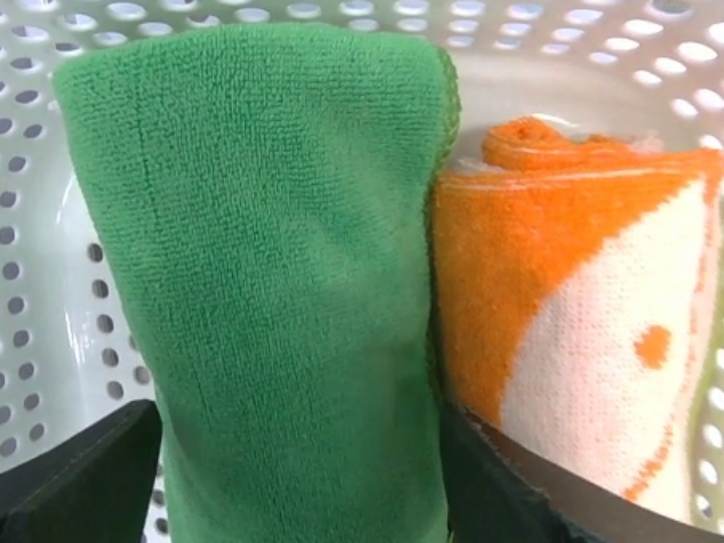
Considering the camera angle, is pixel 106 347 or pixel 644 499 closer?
pixel 644 499

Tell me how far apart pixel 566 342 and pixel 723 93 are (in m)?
0.06

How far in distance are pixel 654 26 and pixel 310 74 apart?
6.4 cm

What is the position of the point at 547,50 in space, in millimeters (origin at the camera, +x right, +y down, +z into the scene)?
(41, -49, 142)

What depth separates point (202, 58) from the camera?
110 millimetres

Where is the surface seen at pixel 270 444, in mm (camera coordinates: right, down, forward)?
(-19, 36, 126)

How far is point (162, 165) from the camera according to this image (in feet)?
0.37

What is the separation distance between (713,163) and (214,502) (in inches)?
4.89

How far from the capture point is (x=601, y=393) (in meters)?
0.13

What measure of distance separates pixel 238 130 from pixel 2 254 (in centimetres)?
10.5

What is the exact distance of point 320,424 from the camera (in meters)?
0.13

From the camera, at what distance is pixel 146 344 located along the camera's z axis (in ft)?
0.41

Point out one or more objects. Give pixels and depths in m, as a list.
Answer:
- green towel [274, 321]: 0.119 m

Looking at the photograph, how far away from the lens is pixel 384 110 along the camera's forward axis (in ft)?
0.41

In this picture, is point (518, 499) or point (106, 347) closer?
point (518, 499)

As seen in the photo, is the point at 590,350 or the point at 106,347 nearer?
the point at 590,350

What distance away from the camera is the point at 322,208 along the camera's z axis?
121 mm

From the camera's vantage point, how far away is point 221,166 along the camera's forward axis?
113 millimetres
